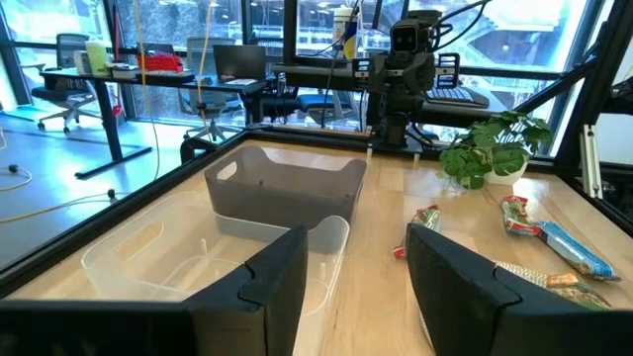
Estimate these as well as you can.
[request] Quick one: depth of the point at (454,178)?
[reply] 61.2 centimeters
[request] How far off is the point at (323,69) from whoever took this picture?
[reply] 108.0 centimeters
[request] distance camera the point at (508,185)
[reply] 62.3 centimeters
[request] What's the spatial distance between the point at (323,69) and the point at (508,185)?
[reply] 69.5 centimeters
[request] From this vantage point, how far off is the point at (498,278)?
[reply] 6.6 centimeters
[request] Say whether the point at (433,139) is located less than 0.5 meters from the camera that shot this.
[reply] No
